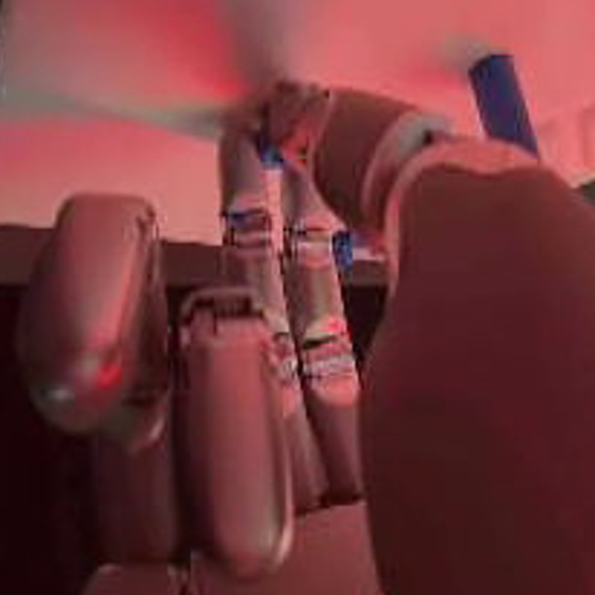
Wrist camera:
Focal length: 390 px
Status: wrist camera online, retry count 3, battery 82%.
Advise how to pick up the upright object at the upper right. Grip it gently from both sides and lift it straight up so it doesn't tip over.
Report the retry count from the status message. 3 retries
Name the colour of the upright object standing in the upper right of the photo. Dark blue
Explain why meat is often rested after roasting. Resting lets the juices settle back through the meat, so less runs out when it is carved.
what depth is the spot located at [501, 99] at
In centimeters, please. Just the number. 10.4
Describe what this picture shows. A jointed robotic hand with some fingers curled and others extended is seen close up under reddish light, with a blue object standing on a pale surface behind it.
